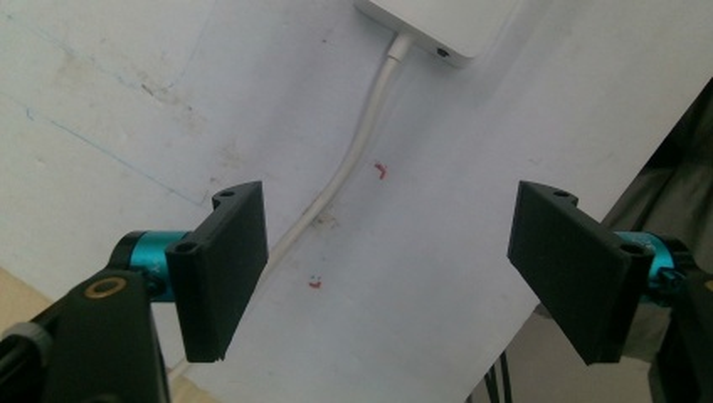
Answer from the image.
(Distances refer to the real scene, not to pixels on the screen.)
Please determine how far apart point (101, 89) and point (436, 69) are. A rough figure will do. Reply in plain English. That's roughly 9 inches.
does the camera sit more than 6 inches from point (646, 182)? yes
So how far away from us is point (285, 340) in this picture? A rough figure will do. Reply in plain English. Roughly 11 inches from the viewpoint.
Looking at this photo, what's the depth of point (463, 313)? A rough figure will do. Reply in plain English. It's about 10 inches away.
